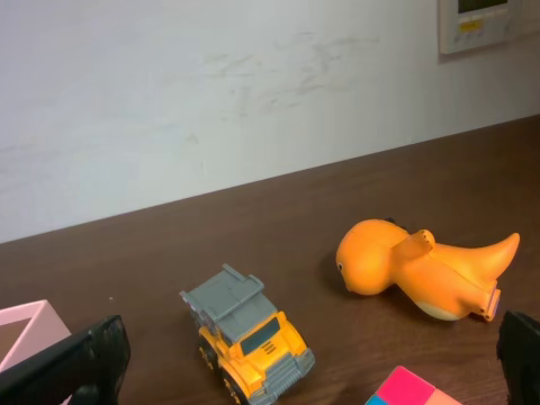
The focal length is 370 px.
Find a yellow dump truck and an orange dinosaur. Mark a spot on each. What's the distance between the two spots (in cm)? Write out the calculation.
Yellow dump truck: at (255, 352), depth ≈ 25.5 cm
Orange dinosaur: at (446, 275), depth ≈ 27.1 cm
Offset in the image plane ≈ 14.8 cm
Depth offset = 27.1 − 25.5 = 1.6 cm
Total distance = √(offset in the image plane² + depth offset²) = √(14.8² + 1.6²) = 14.9 cm
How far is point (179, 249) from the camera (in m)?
0.48
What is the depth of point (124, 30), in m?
0.51
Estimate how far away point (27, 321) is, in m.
0.26
